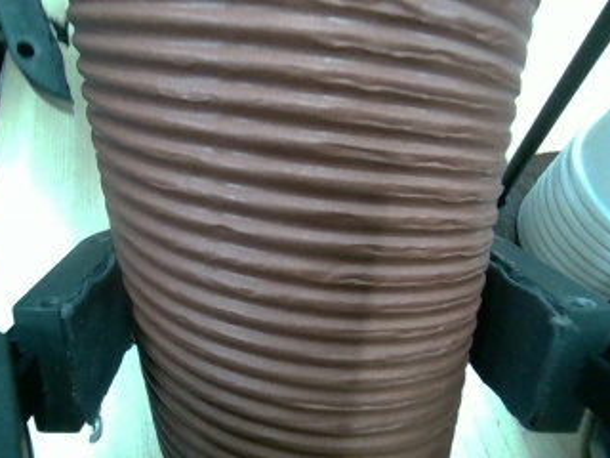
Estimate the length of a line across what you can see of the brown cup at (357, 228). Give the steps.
Actual size ≈ 5.9 cm
Edge pixels: (113, 228), (490, 228)
Apparent size = 490 - 113 = 377 px
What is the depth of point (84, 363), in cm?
6.8
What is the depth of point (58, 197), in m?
0.238
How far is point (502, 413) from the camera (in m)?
0.160
